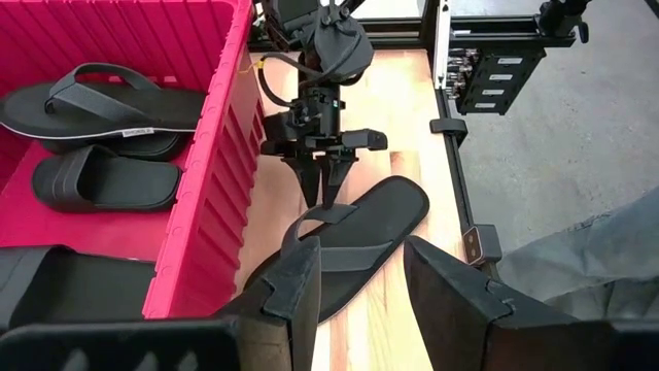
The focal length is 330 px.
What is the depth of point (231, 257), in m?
0.416
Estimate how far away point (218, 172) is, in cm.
35.7
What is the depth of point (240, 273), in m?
0.449
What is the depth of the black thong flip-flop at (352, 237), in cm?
43.9
